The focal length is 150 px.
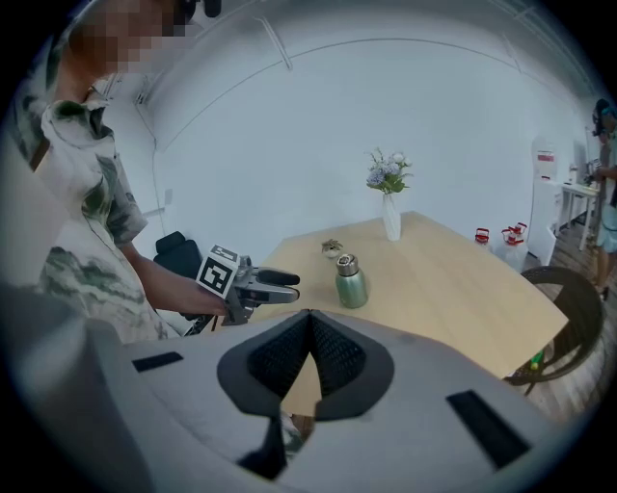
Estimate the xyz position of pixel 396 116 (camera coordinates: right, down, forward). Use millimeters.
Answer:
(599, -880, 740)

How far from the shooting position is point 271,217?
3.881 feet

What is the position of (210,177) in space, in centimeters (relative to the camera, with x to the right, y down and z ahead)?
(-94.1, -61.4, 114.9)

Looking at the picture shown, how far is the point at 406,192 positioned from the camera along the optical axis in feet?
3.01

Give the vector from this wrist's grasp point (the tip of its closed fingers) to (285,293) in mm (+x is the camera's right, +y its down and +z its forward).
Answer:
(-39, 40, 152)

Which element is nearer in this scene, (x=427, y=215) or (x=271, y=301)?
(x=271, y=301)

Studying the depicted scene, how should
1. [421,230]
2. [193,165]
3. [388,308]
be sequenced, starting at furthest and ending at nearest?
[193,165] → [421,230] → [388,308]

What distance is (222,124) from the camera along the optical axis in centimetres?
95.1

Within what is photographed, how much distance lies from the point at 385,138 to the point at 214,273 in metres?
1.19

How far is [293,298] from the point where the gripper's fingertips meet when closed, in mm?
167

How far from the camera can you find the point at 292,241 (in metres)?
1.07

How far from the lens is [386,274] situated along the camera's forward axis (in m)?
0.45

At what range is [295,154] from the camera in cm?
96.8

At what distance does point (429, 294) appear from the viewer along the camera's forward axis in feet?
1.02

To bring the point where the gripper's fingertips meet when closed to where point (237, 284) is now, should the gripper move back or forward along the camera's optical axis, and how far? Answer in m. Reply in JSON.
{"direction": "forward", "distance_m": 0.134}

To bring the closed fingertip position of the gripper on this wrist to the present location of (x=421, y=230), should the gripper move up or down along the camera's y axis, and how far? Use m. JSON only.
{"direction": "up", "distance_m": 0.115}

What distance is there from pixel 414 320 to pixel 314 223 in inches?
37.25

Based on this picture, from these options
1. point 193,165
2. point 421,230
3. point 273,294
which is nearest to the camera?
point 273,294

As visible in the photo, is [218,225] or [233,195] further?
[218,225]

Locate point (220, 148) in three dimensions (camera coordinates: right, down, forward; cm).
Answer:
(-79.8, -83.2, 103.5)

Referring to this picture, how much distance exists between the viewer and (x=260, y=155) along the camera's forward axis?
1.01 meters

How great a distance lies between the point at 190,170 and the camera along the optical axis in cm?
115.7

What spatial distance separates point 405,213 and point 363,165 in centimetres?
45.1

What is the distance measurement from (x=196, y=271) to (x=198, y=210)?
720mm

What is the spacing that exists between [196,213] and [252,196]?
0.77 meters

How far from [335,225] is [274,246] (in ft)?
1.87

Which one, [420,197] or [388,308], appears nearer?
[388,308]
